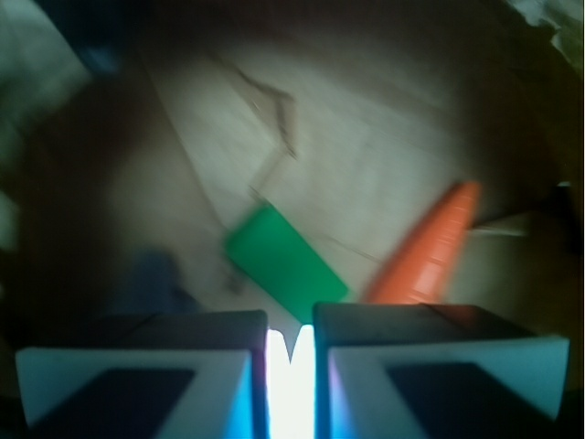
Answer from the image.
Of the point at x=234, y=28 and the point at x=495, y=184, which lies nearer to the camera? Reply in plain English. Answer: In this photo, of the point at x=234, y=28 and the point at x=495, y=184, the one closer to the camera is the point at x=234, y=28.
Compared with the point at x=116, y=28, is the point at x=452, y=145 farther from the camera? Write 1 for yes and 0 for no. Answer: 1
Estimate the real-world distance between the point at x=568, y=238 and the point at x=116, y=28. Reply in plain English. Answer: The real-world distance between the point at x=568, y=238 and the point at x=116, y=28 is approximately 26.8 centimeters.
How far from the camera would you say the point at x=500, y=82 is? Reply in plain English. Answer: From where the picture was taken, the point at x=500, y=82 is about 15.1 centimeters away.
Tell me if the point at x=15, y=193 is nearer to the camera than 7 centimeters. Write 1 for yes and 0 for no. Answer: 0
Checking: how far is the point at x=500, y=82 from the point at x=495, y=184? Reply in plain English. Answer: The Euclidean distance from the point at x=500, y=82 to the point at x=495, y=184 measures 5.5 centimeters.
